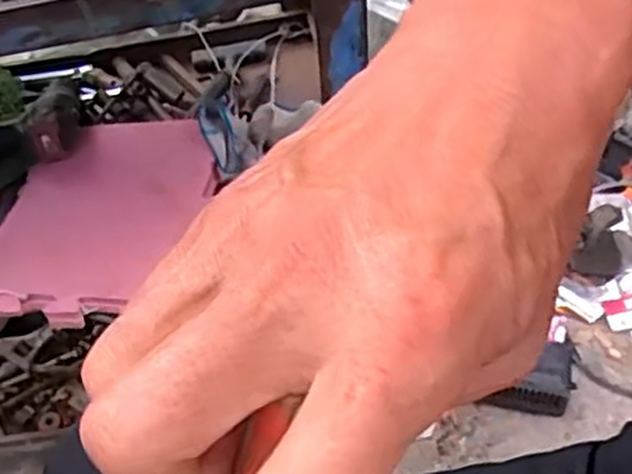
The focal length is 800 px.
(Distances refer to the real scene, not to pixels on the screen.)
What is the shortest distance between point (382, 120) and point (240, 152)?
0.652 meters

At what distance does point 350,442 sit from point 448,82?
3.65 inches

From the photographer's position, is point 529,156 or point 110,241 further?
point 110,241

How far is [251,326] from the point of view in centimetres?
17.0

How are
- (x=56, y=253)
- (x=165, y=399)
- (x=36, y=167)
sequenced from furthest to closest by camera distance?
1. (x=36, y=167)
2. (x=56, y=253)
3. (x=165, y=399)

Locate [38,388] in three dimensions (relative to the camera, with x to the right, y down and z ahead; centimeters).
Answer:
(-36.8, 20.2, 102.1)

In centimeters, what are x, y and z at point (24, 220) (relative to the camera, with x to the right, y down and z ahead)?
(-29.1, -1.6, 76.8)

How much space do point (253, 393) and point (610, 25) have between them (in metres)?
0.133

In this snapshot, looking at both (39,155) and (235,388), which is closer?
(235,388)

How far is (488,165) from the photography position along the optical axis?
186 mm

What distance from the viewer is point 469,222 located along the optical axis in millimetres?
177

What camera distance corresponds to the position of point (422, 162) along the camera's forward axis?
0.616 ft

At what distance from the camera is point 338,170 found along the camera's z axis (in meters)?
0.192

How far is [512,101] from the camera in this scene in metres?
0.197

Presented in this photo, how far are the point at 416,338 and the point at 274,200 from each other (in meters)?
0.049

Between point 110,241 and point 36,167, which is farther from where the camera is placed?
point 36,167

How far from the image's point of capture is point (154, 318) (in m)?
0.185

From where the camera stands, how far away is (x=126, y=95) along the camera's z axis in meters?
0.949

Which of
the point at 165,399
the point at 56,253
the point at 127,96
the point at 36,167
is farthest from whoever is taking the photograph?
the point at 127,96

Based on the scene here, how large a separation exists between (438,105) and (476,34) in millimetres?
25

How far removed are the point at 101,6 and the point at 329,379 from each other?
0.450 metres

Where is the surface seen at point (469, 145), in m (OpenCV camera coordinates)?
(0.035, -0.021, 0.188)

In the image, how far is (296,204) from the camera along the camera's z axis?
18.5 cm
